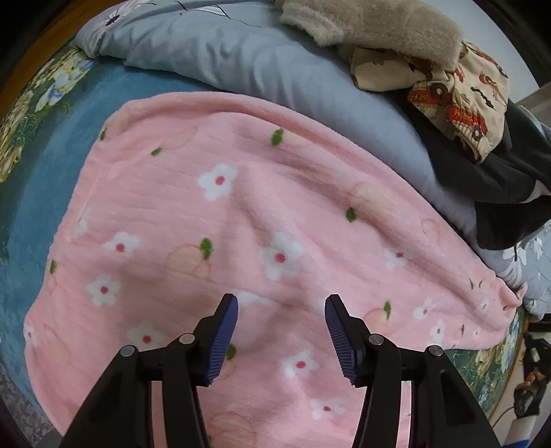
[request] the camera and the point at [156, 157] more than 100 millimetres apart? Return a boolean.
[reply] true
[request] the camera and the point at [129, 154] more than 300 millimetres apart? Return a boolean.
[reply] false
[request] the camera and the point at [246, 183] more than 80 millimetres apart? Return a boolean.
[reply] true
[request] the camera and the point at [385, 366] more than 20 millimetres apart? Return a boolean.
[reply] true
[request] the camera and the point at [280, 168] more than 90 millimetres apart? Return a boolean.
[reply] true
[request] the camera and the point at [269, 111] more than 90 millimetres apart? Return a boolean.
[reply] true
